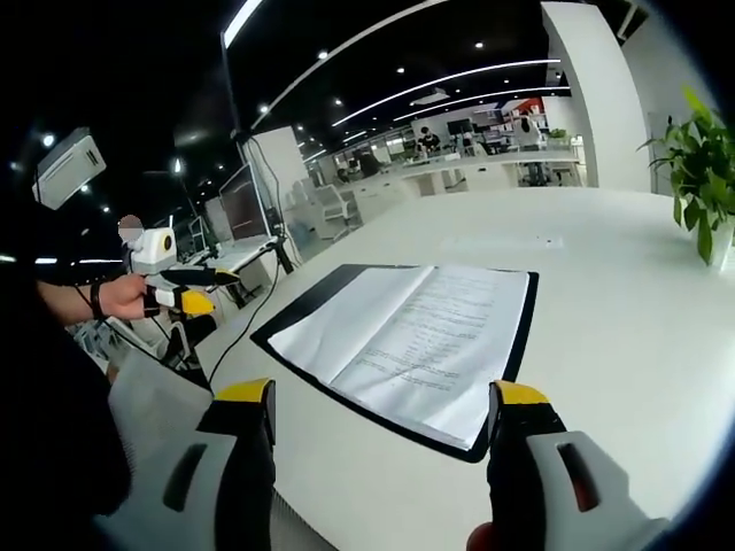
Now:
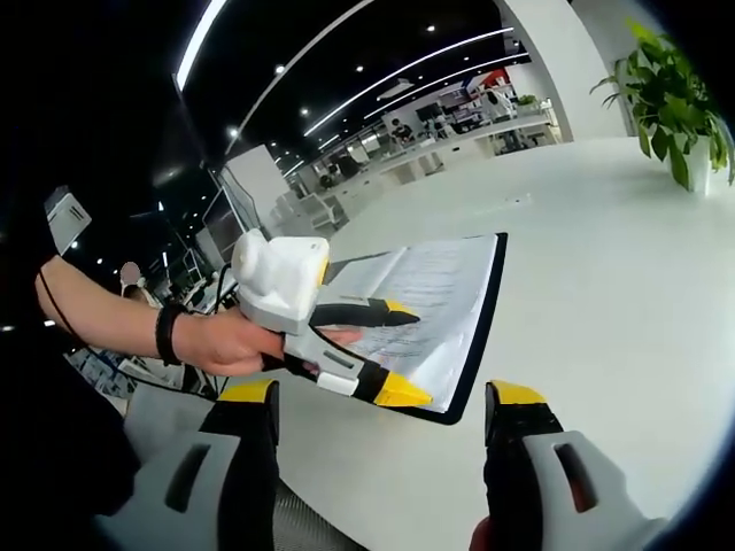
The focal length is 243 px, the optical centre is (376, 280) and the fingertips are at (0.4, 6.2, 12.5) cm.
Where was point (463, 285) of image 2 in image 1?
[494, 320]
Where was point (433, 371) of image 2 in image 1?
[462, 411]
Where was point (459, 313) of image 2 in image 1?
[490, 351]
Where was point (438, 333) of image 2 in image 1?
[467, 368]
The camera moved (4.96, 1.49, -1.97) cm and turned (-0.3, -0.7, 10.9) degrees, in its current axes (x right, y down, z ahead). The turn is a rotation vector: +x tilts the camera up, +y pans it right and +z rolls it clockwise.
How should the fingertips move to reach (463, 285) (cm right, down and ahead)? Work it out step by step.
Match in image 1: (494, 320)
Lens distortion: too large to triangulate
Estimated depth ≈ 30.7 cm
Right of the camera ≈ 11.5 cm
Down from the camera ≈ 0.6 cm
Offset = (right, down, depth) − fingertips = (11.5, 0.6, 30.7) − (0.4, 6.2, 12.5) = (11.1, -5.6, 18.2) cm
Between the fingers? no
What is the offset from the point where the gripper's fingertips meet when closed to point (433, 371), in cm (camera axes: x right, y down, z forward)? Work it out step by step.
Match in image 1: (462, 411)
Lens distortion: too large to triangulate
Estimated depth ≈ 21.4 cm
Right of the camera ≈ 5.4 cm
Down from the camera ≈ 8.5 cm
Offset = (right, down, depth) − fingertips = (5.4, 8.5, 21.4) − (0.4, 6.2, 12.5) = (5.0, 2.3, 8.9) cm
Between the fingers? no
